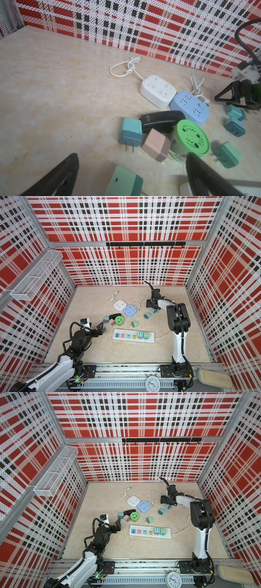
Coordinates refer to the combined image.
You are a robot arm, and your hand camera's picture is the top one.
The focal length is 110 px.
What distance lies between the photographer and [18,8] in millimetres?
412

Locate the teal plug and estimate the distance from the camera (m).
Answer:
(130, 131), 0.210 m

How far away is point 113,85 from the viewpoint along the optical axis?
32.4cm

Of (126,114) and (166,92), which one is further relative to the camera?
(166,92)

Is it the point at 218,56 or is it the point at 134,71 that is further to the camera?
the point at 218,56

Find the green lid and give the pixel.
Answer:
(191, 137)

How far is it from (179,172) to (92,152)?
0.543ft

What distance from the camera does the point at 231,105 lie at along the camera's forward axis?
0.395m

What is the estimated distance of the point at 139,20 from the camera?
0.487 metres

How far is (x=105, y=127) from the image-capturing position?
23.1 cm

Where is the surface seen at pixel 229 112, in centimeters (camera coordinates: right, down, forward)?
(34.7, 4.7, 38.1)

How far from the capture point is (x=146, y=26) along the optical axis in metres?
0.510

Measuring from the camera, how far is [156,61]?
1.730 feet

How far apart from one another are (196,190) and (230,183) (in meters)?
0.233

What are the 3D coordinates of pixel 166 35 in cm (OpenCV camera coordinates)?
(18.2, -29.2, 54.5)

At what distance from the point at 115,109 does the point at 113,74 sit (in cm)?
12.9

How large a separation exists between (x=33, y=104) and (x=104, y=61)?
24.3 centimetres

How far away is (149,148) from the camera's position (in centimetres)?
20.5

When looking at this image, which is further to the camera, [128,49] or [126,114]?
[128,49]
